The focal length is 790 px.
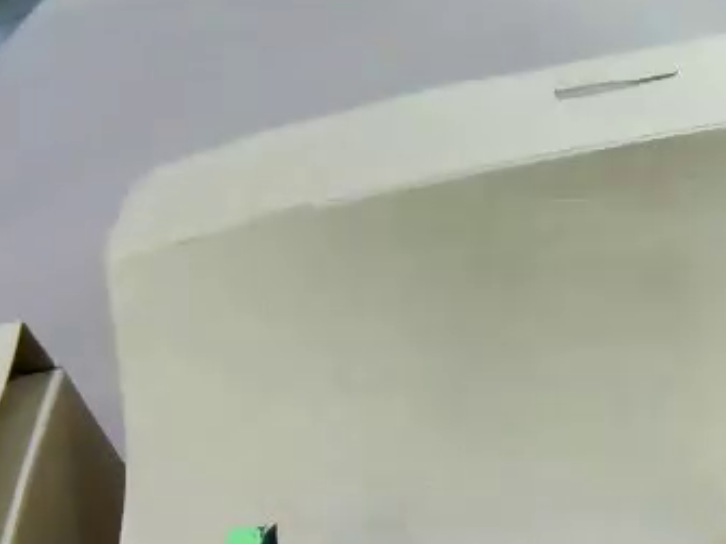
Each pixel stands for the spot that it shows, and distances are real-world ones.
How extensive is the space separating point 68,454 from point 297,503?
8.8cm

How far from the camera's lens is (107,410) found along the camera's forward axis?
0.305 metres

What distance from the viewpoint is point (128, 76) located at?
0.524 metres

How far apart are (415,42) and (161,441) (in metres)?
0.390

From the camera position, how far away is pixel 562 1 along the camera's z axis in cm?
51.6

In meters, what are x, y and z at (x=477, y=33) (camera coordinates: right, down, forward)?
(0.071, -0.156, 0.493)

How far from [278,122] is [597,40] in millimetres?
206

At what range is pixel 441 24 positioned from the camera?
50.8 centimetres

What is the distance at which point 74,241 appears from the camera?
1.287 ft

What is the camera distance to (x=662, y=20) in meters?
0.481

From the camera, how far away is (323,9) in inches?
21.84

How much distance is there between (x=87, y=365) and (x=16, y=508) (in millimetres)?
160

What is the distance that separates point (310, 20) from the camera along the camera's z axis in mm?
542

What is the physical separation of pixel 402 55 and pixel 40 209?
0.777ft

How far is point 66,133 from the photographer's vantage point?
480 millimetres

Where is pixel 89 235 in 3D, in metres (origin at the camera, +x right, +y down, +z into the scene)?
(-0.143, -0.021, 0.394)

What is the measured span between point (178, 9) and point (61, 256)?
0.296m

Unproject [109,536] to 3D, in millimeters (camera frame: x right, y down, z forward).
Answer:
(-77, 76, 217)
